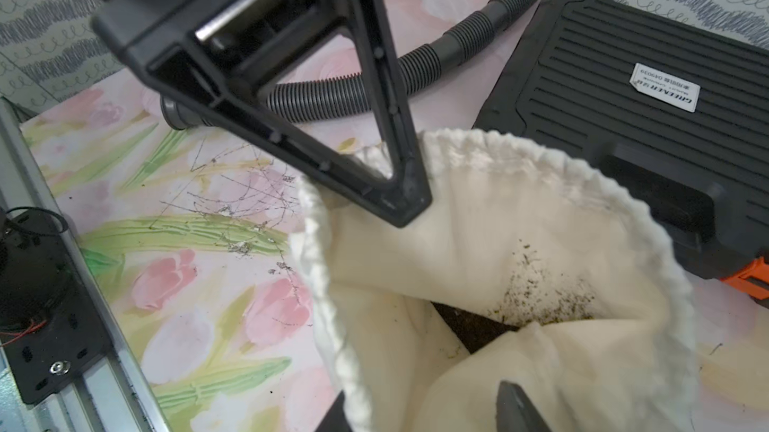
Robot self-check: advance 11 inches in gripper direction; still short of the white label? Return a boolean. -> true
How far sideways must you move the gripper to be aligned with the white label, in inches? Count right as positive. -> 9.8
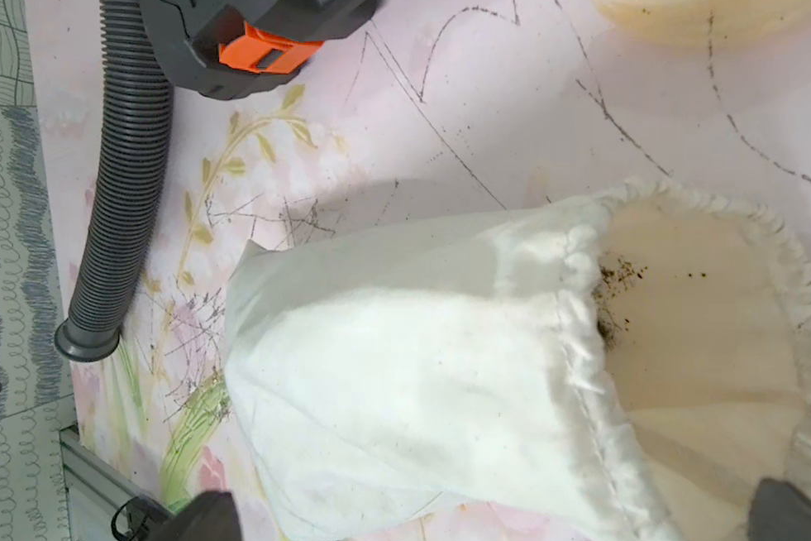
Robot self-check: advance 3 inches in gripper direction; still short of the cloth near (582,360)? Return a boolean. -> false
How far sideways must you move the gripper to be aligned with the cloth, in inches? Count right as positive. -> 0.8
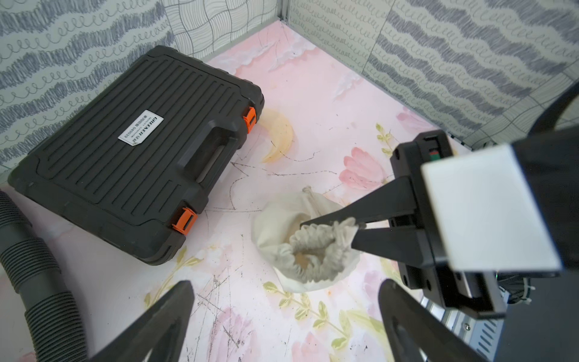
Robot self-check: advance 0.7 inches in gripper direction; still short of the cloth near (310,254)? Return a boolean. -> true
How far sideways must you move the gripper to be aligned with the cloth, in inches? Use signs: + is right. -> 0.7
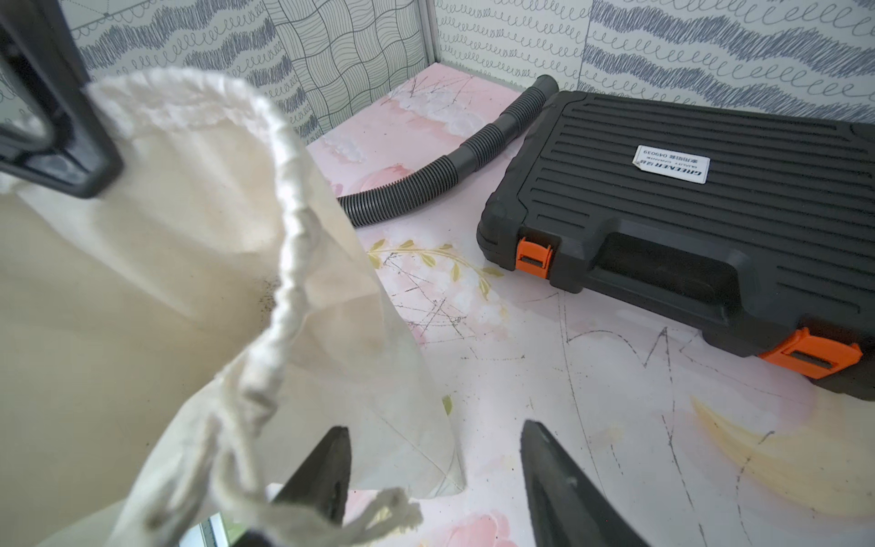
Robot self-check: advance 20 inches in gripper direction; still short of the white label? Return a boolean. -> false
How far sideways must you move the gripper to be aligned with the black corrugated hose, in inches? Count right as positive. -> -3.5
